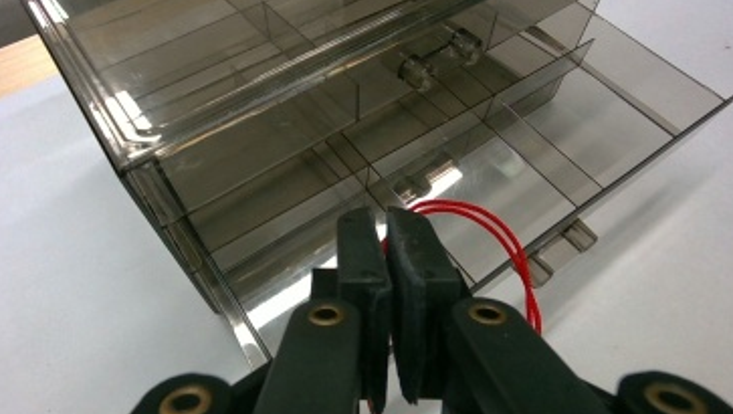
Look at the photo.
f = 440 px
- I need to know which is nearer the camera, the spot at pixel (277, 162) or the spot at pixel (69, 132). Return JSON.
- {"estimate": "spot at pixel (277, 162)"}
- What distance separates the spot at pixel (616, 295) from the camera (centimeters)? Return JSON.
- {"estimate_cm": 21.8}
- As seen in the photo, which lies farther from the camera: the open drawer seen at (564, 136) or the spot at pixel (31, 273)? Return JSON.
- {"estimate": "open drawer seen at (564, 136)"}
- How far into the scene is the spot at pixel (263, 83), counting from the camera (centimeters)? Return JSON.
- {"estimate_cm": 13.3}
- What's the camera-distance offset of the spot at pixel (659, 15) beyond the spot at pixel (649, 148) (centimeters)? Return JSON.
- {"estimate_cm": 8.3}
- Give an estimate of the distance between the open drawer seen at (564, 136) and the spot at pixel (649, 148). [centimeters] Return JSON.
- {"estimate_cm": 5.0}
